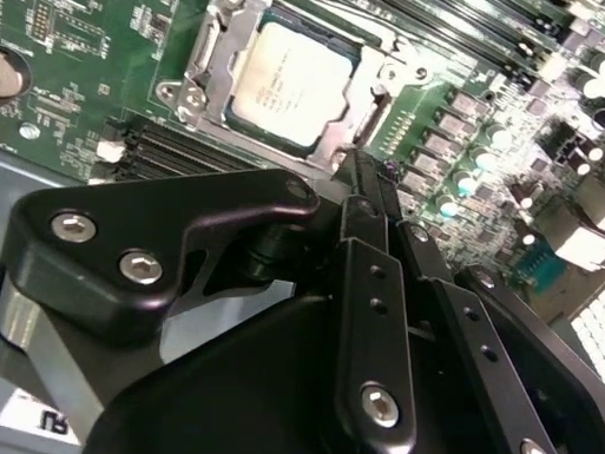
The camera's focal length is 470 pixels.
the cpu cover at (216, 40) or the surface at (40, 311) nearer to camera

Between the cpu cover at (216, 40) and the surface at (40, 311), the one that comes first in depth is the surface at (40, 311).

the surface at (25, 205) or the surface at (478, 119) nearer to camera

Between the surface at (25, 205) and the surface at (478, 119), the one that comes first in depth is the surface at (25, 205).

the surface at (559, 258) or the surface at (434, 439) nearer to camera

Between the surface at (559, 258) and the surface at (434, 439), the one that comes first in depth is the surface at (434, 439).

